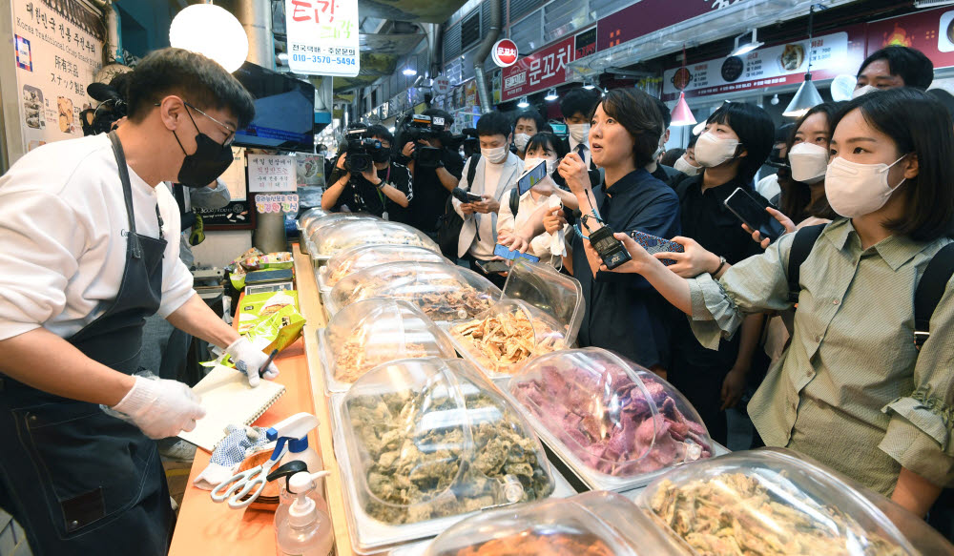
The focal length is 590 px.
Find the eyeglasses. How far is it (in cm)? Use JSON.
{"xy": [216, 121], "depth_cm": 115.2}
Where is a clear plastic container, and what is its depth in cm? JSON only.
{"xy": [431, 449], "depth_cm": 82.1}
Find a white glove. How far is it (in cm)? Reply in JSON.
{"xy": [161, 407], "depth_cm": 100.1}
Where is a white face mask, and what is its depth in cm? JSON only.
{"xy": [858, 187], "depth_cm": 91.7}
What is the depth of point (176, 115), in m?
1.094
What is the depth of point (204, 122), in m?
1.136
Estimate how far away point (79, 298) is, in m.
0.977
